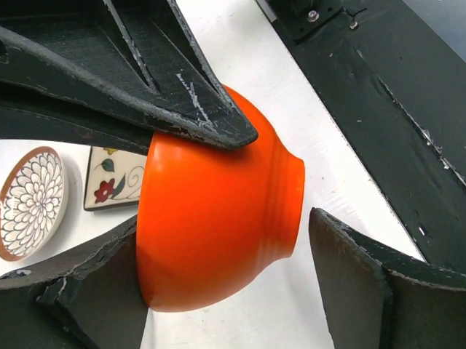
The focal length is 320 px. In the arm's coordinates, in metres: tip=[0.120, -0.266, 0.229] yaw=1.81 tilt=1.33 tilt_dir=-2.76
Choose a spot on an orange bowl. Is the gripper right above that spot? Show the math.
Orange bowl: at (222, 198)
Spot straight below the gripper: (236, 218)
Gap right in the image ≈ 0.017 m, ignoring height (the point only appears left of the landing spot because of the viewpoint)
Gap up in the image ≈ -0.004 m
Image right, in the arm's axes = (cos(yaw), sin(yaw)) = (cos(1.81), sin(1.81)) = (-0.237, 0.972)
Image up, in the arm's axes = (-sin(yaw), cos(yaw)) = (-0.972, -0.237)
Move = gap right × image right + gap up × image up = 0.017 × (-0.237, 0.972) + (-0.004) × (-0.972, -0.237) = (0.000, 0.017) m
New position = tip + move = (0.120, -0.266) + (0.000, 0.017) = (0.120, -0.249) m
Length of the move = √(0.000² + 0.017²) = 0.017 m
Lined up (within 0.02 m)? 0.017 < 0.02, so yes
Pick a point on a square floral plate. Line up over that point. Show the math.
Square floral plate: at (115, 171)
Spot straight below the gripper: (236, 218)
Gap right in the image ≈ -0.312 m
Gap up in the image ≈ 0.161 m
Image right, in the arm's axes = (cos(yaw), sin(yaw)) = (cos(1.81), sin(1.81)) = (-0.237, 0.972)
Image up, in the arm's axes = (-sin(yaw), cos(yaw)) = (-0.972, -0.237)
Move = gap right × image right + gap up × image up = -0.312 × (-0.237, 0.972) + 0.161 × (-0.972, -0.237) = (-0.083, -0.341) m
New position = tip + move = (0.120, -0.266) + (-0.083, -0.341) = (0.037, -0.607) m
Length of the move = √((-0.083)² + (-0.341)²) = 0.351 m
Lined up before the move (within 0.02 m)? 0.351 ≥ 0.02, so no
